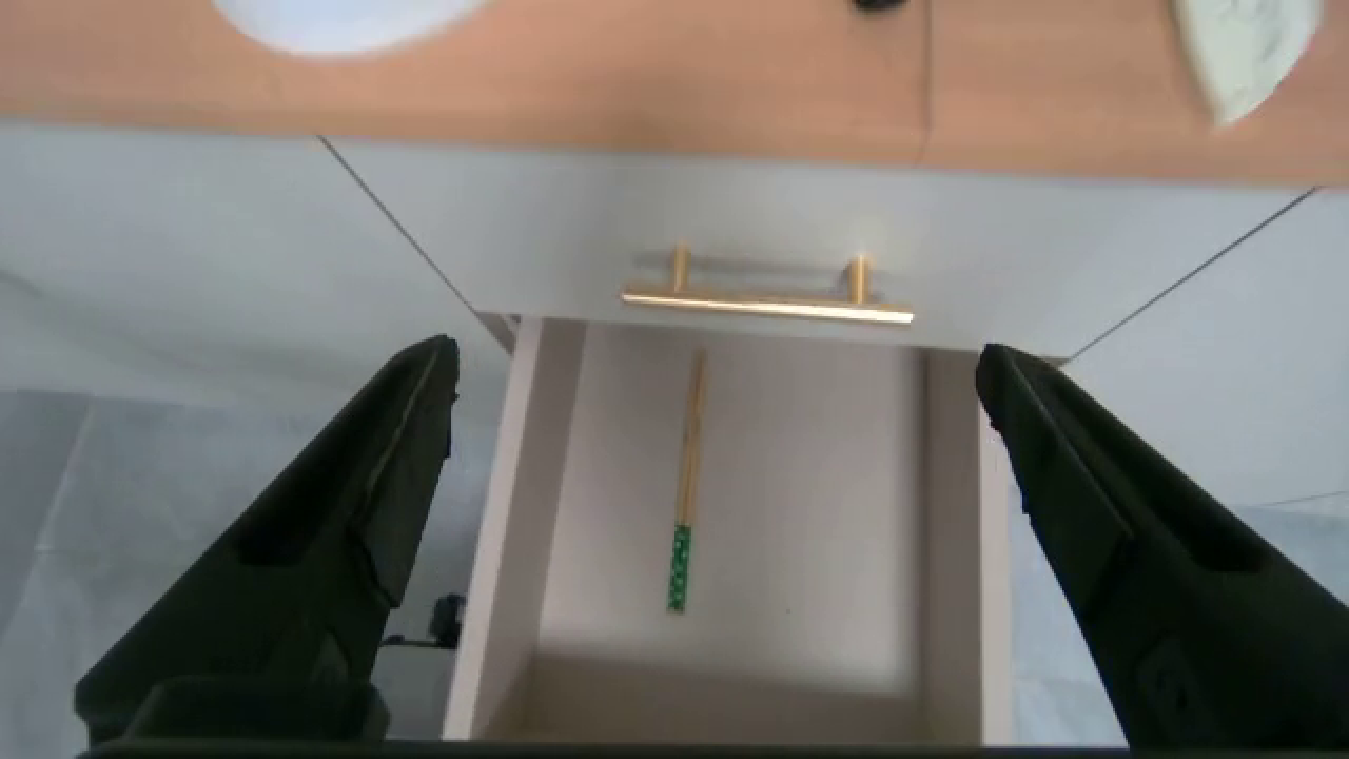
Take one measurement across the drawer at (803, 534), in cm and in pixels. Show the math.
True size ≈ 34.6 cm
Endpoints: (483, 528), (1003, 539)
Size in pixels = √((1003 - 483)² + (539 - 528)²) = 520 px
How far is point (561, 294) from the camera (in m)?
0.458
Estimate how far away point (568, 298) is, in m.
0.461
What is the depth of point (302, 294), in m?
0.509
